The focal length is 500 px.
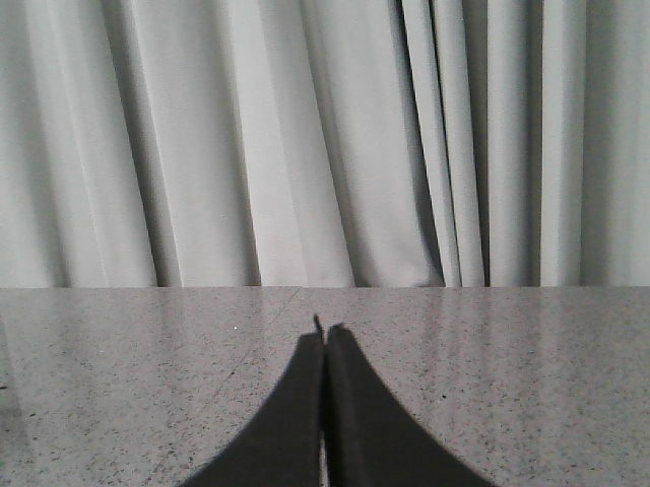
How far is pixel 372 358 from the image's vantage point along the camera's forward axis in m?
0.451

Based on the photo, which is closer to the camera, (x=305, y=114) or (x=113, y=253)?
(x=305, y=114)

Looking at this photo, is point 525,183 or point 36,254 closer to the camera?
point 525,183

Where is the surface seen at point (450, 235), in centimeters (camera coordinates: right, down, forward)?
(15.2, 0.4, 62.2)

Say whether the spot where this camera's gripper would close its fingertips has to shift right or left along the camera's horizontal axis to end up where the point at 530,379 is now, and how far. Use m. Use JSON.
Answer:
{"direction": "right", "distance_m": 0.159}

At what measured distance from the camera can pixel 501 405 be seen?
1.195 ft

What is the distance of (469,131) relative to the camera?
1.964 ft

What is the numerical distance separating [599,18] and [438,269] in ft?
1.118

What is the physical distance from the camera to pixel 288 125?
2.055ft

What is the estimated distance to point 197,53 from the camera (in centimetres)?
65.2

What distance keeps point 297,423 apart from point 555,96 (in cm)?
58.0

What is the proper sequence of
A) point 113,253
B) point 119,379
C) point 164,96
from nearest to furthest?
point 119,379 < point 164,96 < point 113,253

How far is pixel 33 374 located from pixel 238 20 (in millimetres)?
453

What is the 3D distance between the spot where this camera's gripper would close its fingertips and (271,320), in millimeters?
455

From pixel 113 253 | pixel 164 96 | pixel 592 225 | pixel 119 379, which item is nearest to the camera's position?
pixel 119 379

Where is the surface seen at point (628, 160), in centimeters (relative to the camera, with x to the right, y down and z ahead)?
(34.5, -8.3, 57.9)

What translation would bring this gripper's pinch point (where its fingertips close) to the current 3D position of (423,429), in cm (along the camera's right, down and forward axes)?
(1.3, -0.2, -4.2)

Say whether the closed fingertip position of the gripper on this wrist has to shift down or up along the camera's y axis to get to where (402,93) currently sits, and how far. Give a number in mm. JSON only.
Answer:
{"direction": "up", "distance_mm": 201}

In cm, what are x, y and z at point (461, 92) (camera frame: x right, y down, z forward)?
(15.6, -16.5, 58.7)

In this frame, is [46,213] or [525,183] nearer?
[525,183]

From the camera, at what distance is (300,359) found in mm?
97

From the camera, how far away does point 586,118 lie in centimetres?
58.5

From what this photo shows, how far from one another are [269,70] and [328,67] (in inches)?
2.96

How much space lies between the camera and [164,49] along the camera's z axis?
0.640m

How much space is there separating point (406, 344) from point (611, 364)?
170 mm

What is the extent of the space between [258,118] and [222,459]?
1.996 feet

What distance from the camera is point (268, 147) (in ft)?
2.129
